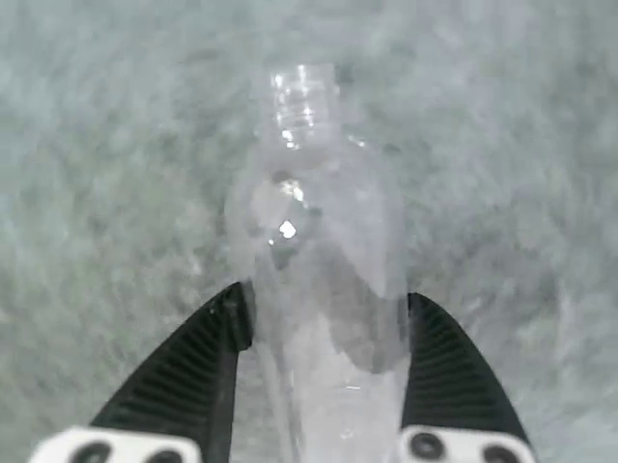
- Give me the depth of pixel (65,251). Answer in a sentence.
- It's 0.131m away.
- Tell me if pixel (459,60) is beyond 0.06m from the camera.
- yes
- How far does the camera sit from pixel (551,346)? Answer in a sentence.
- It's 0.153m away.
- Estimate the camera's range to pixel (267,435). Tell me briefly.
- 0.160m from the camera.
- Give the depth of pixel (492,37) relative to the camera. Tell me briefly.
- Approximately 0.113m.
